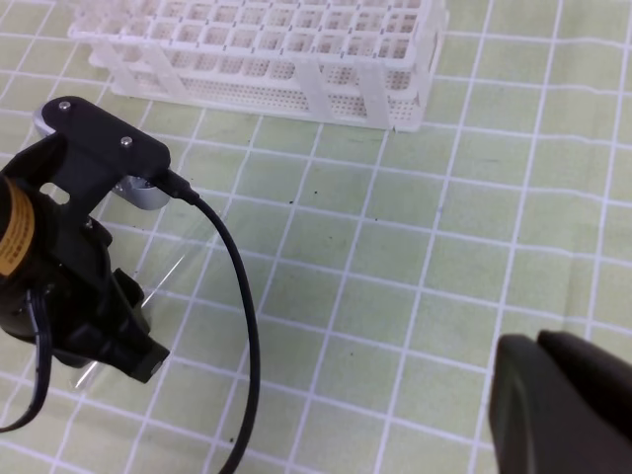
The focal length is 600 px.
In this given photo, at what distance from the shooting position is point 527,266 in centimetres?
35.9

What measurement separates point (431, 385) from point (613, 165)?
0.177 meters

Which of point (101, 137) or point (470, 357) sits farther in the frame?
point (470, 357)

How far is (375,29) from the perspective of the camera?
369 millimetres

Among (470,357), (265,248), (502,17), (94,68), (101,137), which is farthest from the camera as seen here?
(94,68)

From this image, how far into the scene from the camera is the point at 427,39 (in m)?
0.378

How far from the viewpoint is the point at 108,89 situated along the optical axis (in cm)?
48.4

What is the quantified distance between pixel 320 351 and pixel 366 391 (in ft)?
0.122

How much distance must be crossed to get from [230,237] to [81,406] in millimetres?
143

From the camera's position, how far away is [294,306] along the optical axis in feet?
1.248

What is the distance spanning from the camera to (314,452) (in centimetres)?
34.4

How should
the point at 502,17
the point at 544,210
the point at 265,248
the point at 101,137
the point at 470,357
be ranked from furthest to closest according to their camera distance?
the point at 502,17 → the point at 265,248 → the point at 544,210 → the point at 470,357 → the point at 101,137

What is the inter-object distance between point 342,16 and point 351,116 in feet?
0.209

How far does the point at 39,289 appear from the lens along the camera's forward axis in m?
0.269

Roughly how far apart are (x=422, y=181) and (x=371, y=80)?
73 mm

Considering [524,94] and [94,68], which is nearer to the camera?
[524,94]

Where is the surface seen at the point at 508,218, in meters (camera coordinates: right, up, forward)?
(0.125, 0.022, 0.373)

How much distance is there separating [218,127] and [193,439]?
22.2cm

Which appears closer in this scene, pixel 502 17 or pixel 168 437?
pixel 168 437

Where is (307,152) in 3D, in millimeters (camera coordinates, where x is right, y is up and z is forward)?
(2, 71, 423)

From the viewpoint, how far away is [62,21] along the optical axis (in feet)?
1.732

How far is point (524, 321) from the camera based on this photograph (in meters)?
0.346

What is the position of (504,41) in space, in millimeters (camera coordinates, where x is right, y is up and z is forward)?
(139, 148, 424)
